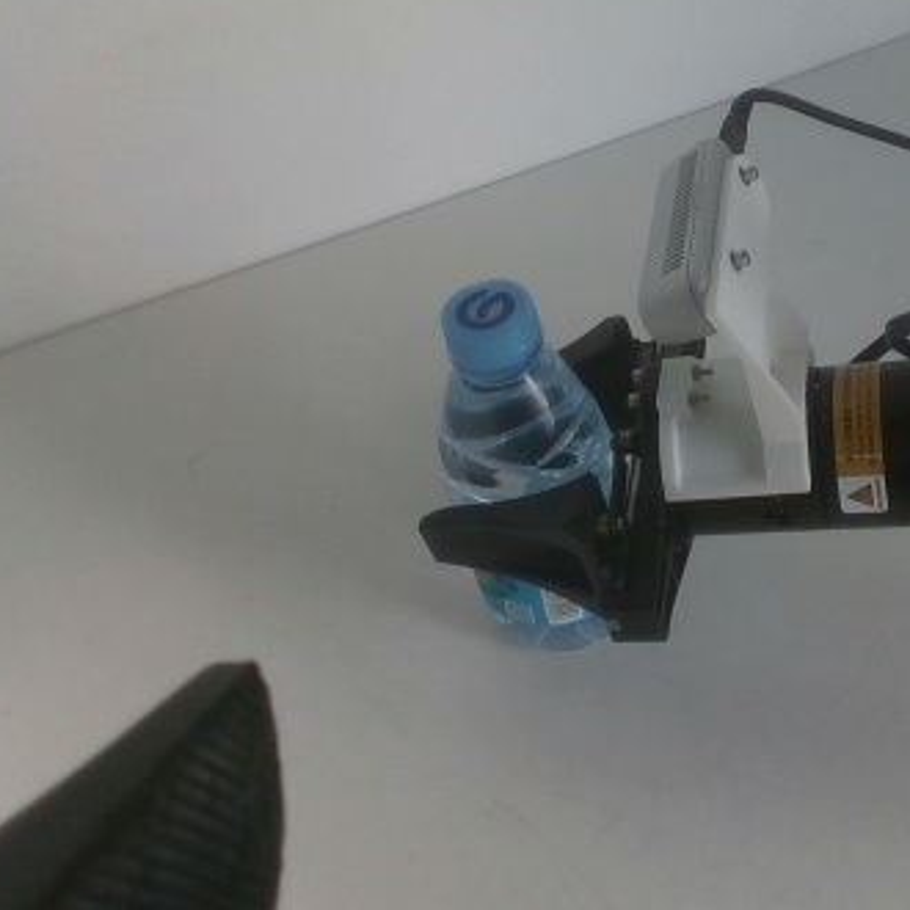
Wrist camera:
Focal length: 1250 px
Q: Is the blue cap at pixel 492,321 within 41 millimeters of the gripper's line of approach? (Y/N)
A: N
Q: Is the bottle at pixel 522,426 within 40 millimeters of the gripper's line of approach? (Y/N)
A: N
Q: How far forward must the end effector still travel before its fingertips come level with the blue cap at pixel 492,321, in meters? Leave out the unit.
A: 0.282
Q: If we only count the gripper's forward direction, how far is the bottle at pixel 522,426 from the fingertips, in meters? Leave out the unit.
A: 0.285
